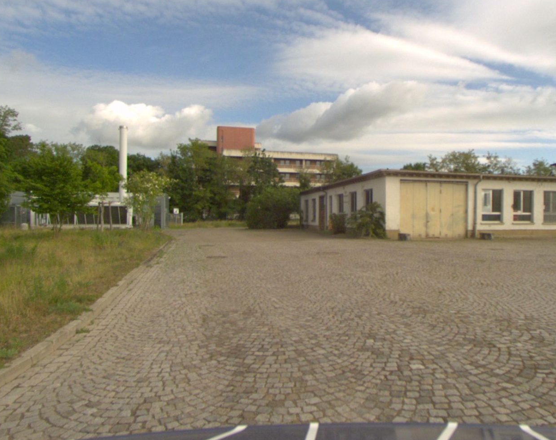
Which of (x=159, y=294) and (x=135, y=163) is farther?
(x=135, y=163)

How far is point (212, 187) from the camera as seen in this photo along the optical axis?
68.8 m

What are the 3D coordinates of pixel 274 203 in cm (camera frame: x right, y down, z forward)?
(-19, -166, 4250)

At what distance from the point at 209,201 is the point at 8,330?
211ft

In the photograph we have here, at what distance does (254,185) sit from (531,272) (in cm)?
6994

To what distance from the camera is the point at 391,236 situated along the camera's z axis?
2468 cm

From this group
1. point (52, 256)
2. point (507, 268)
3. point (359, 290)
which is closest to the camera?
point (359, 290)

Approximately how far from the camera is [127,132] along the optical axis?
41090 mm

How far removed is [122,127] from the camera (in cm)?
4086

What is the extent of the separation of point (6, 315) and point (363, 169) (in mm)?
72979

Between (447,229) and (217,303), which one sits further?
(447,229)

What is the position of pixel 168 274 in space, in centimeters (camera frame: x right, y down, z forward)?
(-306, 154, 1208)

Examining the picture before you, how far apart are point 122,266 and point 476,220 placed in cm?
2172

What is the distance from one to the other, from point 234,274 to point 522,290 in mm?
7135

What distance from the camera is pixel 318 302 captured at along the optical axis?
7800 millimetres

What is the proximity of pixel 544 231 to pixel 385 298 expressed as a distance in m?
24.7

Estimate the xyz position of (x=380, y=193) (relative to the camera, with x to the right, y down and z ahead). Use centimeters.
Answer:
(659, -169, 2548)

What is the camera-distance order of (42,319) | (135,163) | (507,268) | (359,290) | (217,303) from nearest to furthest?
(42,319)
(217,303)
(359,290)
(507,268)
(135,163)

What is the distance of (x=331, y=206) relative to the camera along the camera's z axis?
35.4 meters

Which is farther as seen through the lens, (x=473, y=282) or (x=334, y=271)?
(x=334, y=271)

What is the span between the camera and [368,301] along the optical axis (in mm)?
7792

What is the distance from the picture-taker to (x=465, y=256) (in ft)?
48.5

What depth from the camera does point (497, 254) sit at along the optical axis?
16.7 meters
